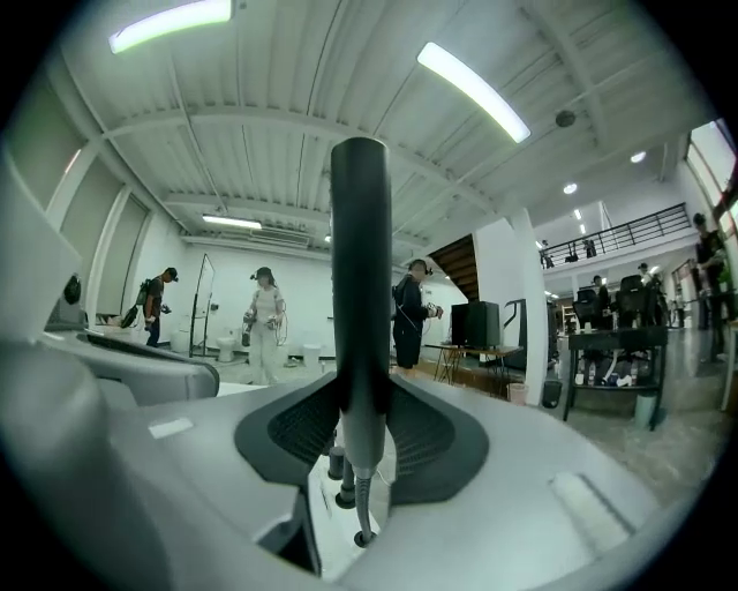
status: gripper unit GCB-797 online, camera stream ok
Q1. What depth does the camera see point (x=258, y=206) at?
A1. around 2.55 metres

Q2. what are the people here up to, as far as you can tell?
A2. It looks like people wearing head-mounted gear are doing some kind of handheld-device session or data collection, though the exact task isn't clear.

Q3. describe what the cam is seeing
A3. A fisheye view past a dark upright cylinder on a grey device into a bright white indoor space with several people standing around, some wearing headgear, plus tables, a staircase and a railed upper level.

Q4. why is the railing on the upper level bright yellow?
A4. It isn't yellow, the upper-level railing is dark.

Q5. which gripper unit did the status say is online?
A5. The status says gripper unit GCB-797 is online.

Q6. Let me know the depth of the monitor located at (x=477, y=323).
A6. around 1.66 metres

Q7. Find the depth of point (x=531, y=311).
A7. around 1.73 metres

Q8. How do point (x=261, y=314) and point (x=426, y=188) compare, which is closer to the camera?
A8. point (x=261, y=314)

